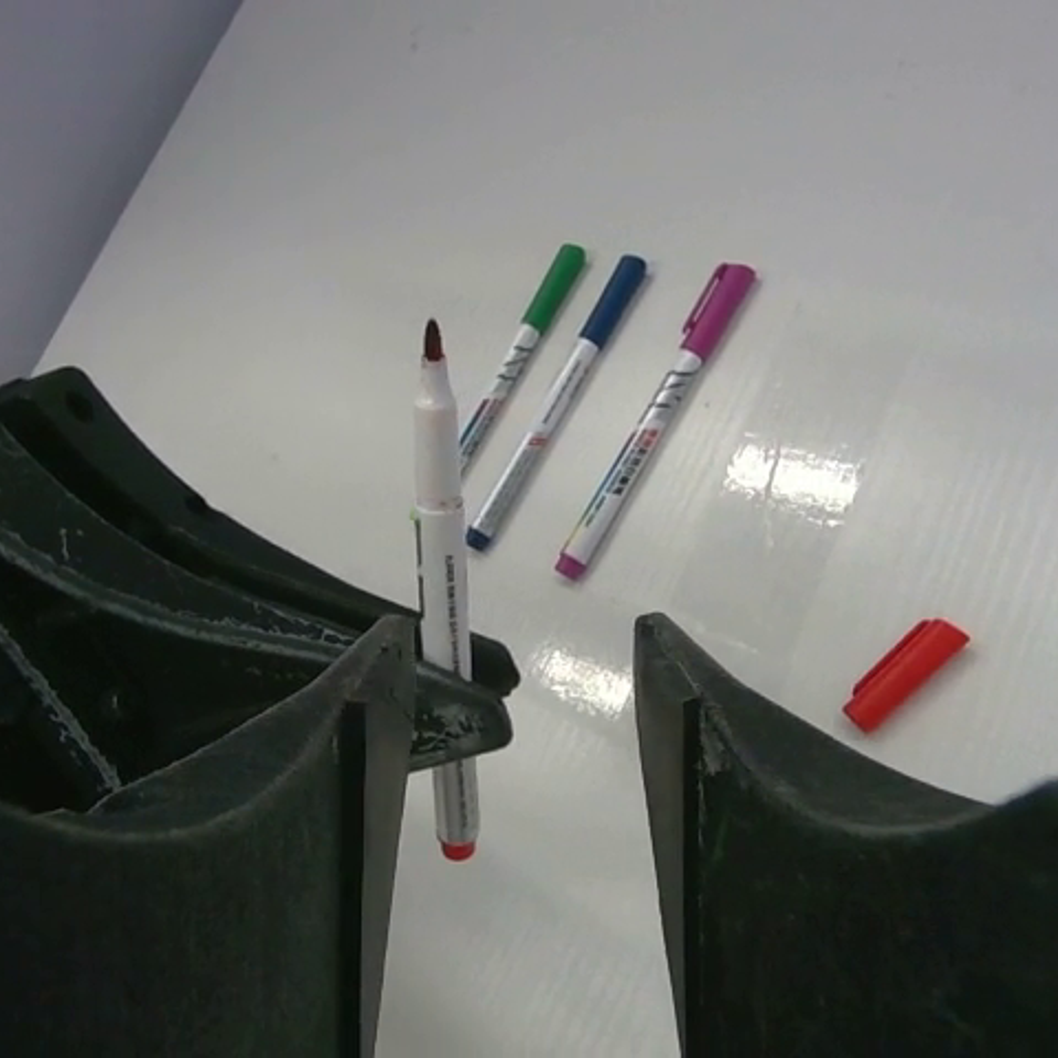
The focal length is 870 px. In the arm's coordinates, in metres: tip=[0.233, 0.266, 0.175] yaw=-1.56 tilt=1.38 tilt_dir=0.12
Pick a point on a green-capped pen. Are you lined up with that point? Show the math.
Green-capped pen: at (567, 265)
Where the gripper would land, going straight down: (780, 781)
Offset right in the image ~ -0.060 m
Offset up in the image ~ 0.229 m
Image right, in the arm's axes = (cos(yaw), sin(yaw)) = (cos(-1.56), sin(-1.56)) = (0.011, -1.000)
Image up, in the arm's axes = (-sin(yaw), cos(yaw)) = (1.000, 0.011)
Move = offset right * image right + offset up * image up = -0.060 * (0.011, -1.000) + 0.229 * (1.000, 0.011) = (0.228, 0.063) m
Target = tip + move = (0.233, 0.266) + (0.228, 0.063) = (0.461, 0.329) m
Distance to move = sqrt(0.228**2 + 0.063**2) = 0.237 m
Lined up (within 0.02 m)? 0.237 >= 0.02, so no
